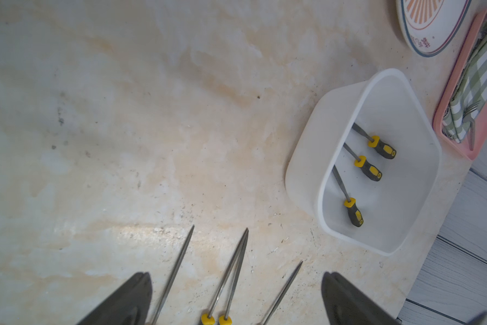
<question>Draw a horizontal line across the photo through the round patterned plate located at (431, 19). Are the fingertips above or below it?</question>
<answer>below</answer>
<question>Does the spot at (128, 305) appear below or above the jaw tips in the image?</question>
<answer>below</answer>
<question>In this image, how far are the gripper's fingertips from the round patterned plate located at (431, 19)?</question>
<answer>41.5 cm</answer>
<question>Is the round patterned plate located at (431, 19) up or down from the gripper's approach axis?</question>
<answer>up</answer>
